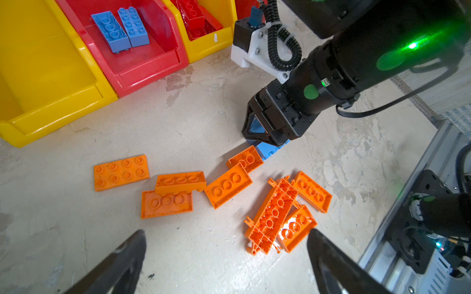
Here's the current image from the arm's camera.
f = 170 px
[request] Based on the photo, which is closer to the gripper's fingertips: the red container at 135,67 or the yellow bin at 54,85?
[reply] The red container
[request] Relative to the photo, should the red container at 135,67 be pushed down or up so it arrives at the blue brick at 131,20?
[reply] Up
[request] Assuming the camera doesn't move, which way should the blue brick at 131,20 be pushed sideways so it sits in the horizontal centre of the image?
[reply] Right
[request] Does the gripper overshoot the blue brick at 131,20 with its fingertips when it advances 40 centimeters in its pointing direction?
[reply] Yes
